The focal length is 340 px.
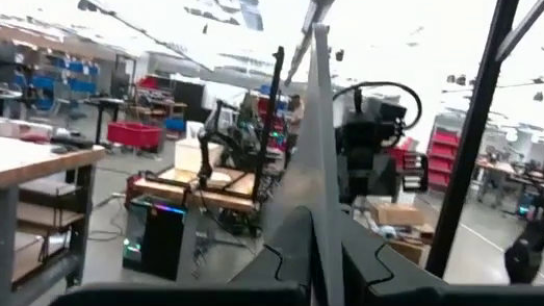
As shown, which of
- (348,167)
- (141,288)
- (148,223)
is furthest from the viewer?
(148,223)

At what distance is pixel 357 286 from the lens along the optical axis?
6.3cm

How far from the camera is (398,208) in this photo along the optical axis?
11.723ft

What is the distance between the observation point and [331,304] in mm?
68

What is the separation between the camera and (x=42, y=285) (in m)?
1.563

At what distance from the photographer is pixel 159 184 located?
223.2 centimetres

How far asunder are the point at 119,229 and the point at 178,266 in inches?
42.53

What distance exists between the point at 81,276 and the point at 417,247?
308.3 cm

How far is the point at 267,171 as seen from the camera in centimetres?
305.1

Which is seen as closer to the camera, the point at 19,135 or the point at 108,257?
the point at 19,135

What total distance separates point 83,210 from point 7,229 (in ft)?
1.765

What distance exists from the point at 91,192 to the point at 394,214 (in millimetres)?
2907

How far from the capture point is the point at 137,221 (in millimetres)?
2522

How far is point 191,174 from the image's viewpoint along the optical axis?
2.496 metres

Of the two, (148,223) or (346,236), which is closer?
(346,236)

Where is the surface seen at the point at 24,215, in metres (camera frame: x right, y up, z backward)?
(-1.148, -0.293, -1.588)

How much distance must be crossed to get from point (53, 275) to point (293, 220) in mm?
1982

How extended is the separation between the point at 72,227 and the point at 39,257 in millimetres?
213

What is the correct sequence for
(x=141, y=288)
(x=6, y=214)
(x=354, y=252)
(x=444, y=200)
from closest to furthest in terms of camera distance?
(x=141, y=288) < (x=354, y=252) < (x=444, y=200) < (x=6, y=214)

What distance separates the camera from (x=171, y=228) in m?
2.432

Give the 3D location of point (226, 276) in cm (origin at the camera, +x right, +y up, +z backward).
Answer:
(-35.5, -96.2, -262.1)

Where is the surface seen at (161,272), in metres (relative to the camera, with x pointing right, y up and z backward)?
(-0.807, -0.874, -2.478)

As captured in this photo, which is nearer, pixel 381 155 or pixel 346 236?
pixel 346 236
